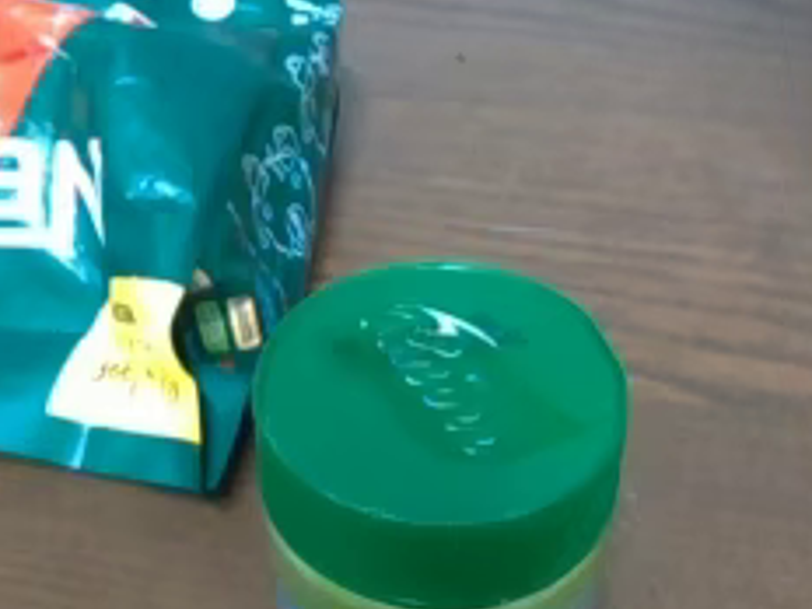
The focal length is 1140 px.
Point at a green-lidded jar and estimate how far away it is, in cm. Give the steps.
Position in the image: (439, 379)
Edges: (267, 512), (610, 512)
Size in pixels = 610 − 267 = 343 px
Actual size ≈ 5.9 cm
Depth = focal length × actual size ÷ size in pixels = 1140 × 5.9 ÷ 343 = 19.6 cm
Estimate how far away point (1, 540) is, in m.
0.282
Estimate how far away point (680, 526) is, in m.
0.279
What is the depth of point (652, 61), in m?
0.434
